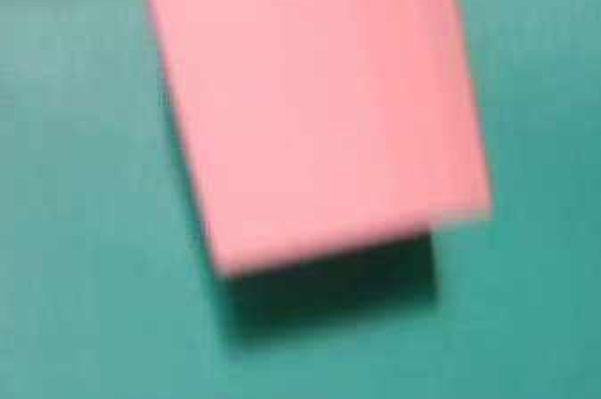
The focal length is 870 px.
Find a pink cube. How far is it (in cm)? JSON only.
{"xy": [314, 56], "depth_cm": 9.0}
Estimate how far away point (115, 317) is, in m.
0.115
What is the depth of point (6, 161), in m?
0.109
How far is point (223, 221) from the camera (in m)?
0.089
